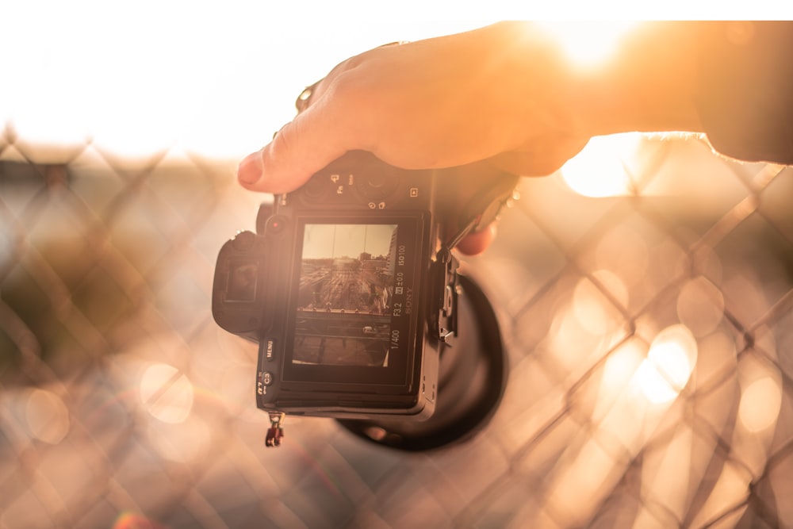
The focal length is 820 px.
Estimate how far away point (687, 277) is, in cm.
44.3
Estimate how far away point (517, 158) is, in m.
0.40
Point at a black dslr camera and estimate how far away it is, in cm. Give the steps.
Pixel: (354, 285)
Endpoints: (257, 404), (480, 163)
Size in pixels = √((480 - 257)² + (404 - 163)²) = 328 px
Real size ≈ 14.7 cm
Distance = focal length · real size / size in pixels = 820 · 14.7 / 328 = 36.8 cm
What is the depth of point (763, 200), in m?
0.43
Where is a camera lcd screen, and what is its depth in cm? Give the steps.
Pixel: (353, 300)
Endpoints: (337, 376), (370, 224)
Size in pixels = √((370 - 337)² + (376 - 224)²) = 156 px
Real size ≈ 6.9 cm
Distance = focal length · real size / size in pixels = 820 · 6.9 / 156 = 36.3 cm
